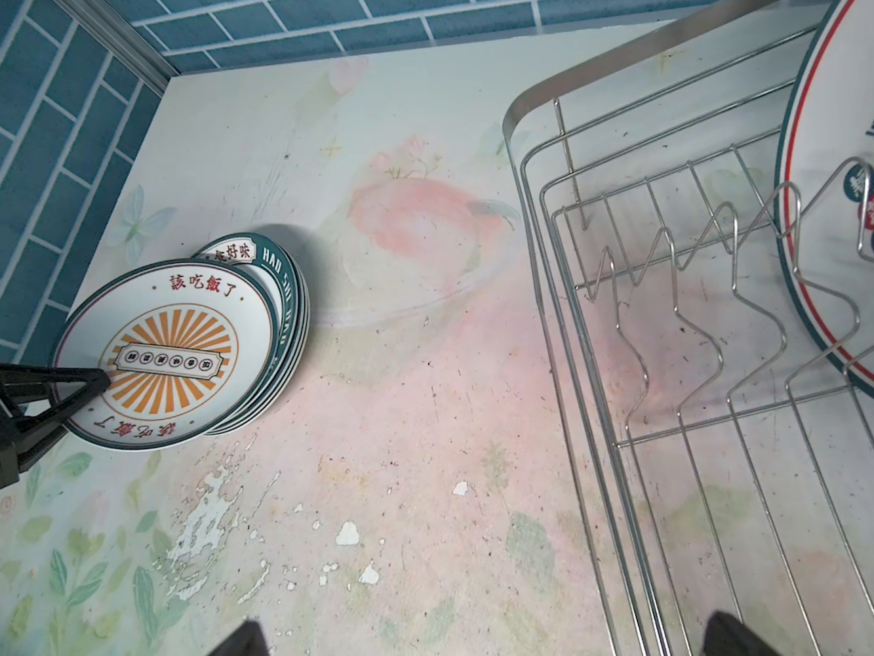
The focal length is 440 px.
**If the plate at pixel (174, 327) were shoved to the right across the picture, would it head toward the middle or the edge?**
the middle

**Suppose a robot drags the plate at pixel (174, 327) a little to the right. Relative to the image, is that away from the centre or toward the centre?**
toward the centre

